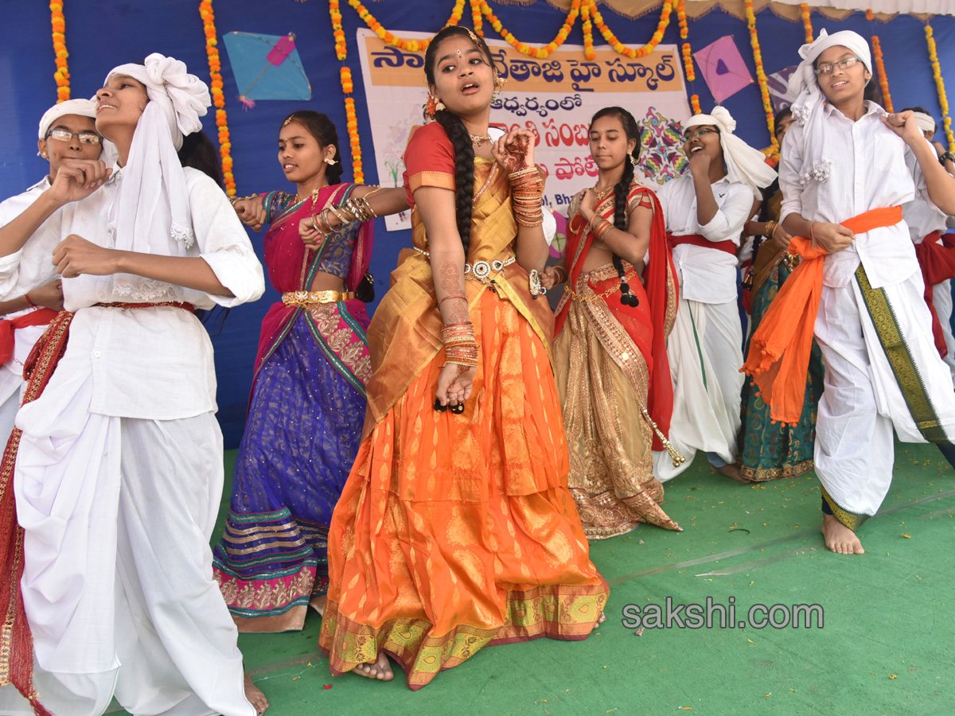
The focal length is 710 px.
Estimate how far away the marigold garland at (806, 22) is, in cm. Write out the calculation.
Opposite edges: (804, 2), (810, 43)
Actual size ~ 34.2 cm
Size in pixels = sqrt((810 - 804)**2 + (43 - 2)**2) = 41 px
Distance = focal length * actual size / size in pixels = 710 * 34.2 / 41 = 592.2 cm
